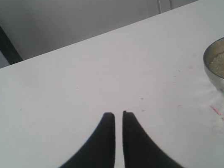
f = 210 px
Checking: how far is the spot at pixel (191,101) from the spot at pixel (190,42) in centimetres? Looks like 18.9 cm.
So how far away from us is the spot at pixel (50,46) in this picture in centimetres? About 101.8 cm.
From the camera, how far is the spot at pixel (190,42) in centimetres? Its depth is about 50.6 cm.
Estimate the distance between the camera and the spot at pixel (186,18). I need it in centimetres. Around 58.1 cm.
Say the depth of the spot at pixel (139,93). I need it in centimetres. The depth is 43.5 cm.
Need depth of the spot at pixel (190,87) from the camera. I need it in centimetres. Looks like 40.7 cm.
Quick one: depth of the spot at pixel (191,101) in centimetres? 38.4 cm.
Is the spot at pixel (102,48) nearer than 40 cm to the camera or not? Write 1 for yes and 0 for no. 0
